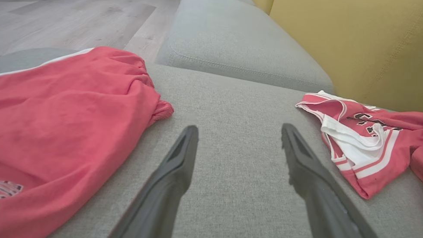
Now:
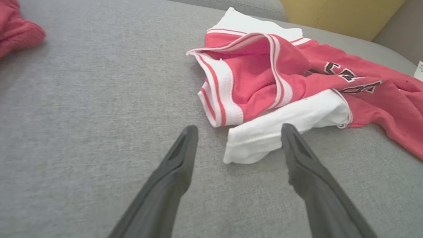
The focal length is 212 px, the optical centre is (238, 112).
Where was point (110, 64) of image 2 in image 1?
[213, 135]
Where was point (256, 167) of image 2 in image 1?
hidden
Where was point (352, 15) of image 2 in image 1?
[400, 93]
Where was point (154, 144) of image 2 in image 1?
[249, 204]
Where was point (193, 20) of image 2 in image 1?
[265, 99]
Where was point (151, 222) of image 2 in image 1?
on the gripper
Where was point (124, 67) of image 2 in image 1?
[223, 138]
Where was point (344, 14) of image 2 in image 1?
[392, 91]
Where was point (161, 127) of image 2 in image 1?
[253, 191]
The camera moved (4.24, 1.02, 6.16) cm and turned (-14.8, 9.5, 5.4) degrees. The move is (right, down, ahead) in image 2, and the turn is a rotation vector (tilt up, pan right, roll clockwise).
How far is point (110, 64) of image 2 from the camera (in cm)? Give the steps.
Match in image 1: (213, 135)
Lens distortion: small
With the camera's turn undone = (213, 135) rotated by (14.8, -9.5, -5.4) degrees = (176, 84)
Shift in x = 176 - 110 = 66 px
Pixels from centre = 176 - 238 = -62 px
Depth = (focal length * move right - pixels from centre * move ahead) / shift = (212 * 4.24 - (-62) * 6.16) / 66 = (898.88 - (-381.92)) / 66 = 1280.8 / 66 = 19.4 cm
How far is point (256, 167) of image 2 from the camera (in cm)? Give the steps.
Match in image 1: hidden, so can't triangulate
Depth ≈ 16.7 cm
